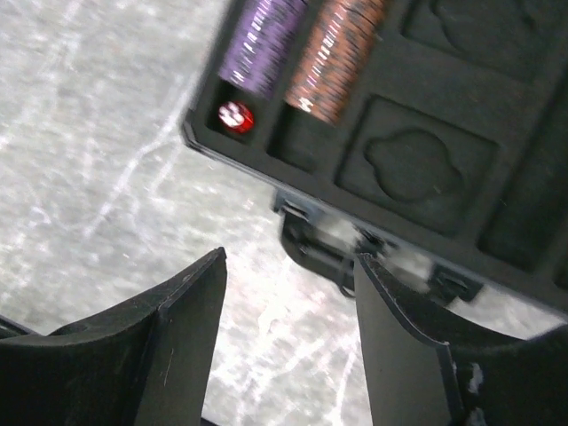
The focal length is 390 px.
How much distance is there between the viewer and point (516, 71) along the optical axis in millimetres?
238

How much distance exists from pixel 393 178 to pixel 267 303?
15.5cm

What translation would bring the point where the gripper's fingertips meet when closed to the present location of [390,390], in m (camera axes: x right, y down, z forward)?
(0.022, 0.023, -0.063)

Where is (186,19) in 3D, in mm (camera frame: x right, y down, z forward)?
(-85, -168, 338)

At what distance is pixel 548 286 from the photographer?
23.4 cm

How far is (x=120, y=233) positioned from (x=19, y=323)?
159 millimetres

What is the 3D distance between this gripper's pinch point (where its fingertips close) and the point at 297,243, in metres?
0.15

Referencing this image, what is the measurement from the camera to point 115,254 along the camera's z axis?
37.7 cm

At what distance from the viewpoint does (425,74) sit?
0.24 m

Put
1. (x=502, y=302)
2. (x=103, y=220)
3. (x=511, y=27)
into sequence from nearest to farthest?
(x=511, y=27) → (x=502, y=302) → (x=103, y=220)

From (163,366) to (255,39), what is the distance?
0.23 m

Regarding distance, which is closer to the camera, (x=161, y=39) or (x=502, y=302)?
(x=502, y=302)

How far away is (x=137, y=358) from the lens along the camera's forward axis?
0.240ft

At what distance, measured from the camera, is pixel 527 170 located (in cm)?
24.9

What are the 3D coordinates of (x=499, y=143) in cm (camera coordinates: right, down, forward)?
(13.6, -4.4, 23.5)

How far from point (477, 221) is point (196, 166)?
0.23 m

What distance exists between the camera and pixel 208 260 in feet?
0.43

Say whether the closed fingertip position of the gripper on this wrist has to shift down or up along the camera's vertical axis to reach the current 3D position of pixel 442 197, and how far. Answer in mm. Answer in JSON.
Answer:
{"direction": "up", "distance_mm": 29}

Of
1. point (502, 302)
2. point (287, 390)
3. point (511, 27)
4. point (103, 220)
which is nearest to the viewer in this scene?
point (511, 27)

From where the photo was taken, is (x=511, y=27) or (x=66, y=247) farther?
(x=66, y=247)

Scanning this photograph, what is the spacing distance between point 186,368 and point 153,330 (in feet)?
0.09

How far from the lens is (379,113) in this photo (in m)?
0.26

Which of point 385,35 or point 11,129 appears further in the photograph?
point 11,129

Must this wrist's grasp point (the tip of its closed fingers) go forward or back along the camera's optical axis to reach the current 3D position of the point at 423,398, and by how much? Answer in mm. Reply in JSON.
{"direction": "back", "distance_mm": 86}

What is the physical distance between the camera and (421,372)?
0.210 ft

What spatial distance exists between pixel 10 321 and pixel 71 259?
4.19 inches

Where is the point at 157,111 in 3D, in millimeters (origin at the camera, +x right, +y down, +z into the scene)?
(-114, -92, 352)
